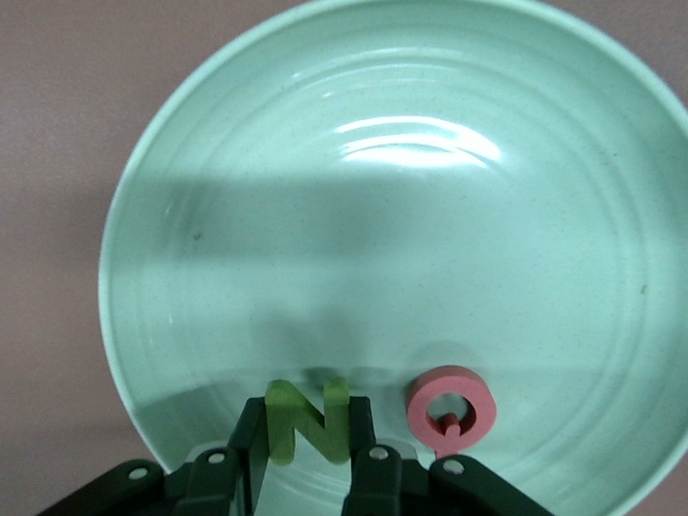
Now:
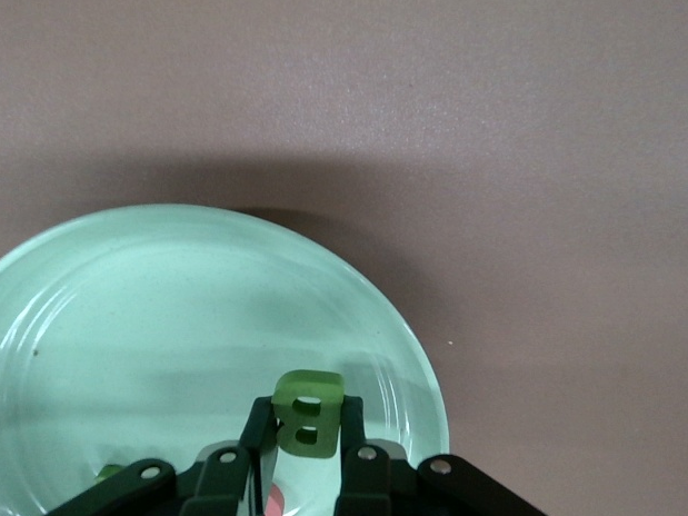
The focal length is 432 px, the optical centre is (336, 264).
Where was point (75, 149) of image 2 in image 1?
out of view
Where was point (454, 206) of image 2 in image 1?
out of view
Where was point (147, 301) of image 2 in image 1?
[322, 156]
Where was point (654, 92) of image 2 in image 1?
out of view
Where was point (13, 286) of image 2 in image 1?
[182, 137]
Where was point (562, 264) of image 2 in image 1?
out of view
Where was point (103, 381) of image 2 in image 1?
[274, 264]
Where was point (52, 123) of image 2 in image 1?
out of view
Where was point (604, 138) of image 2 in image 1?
out of view
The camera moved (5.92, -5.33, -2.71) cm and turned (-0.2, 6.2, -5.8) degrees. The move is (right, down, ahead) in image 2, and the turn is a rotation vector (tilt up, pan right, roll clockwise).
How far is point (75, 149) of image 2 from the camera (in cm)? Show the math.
In image 1: out of view, so can't triangulate
Depth by eye ~ 16.1 cm
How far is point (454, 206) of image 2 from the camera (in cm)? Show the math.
In image 1: out of view, so can't triangulate
Depth by eye ~ 16.7 cm
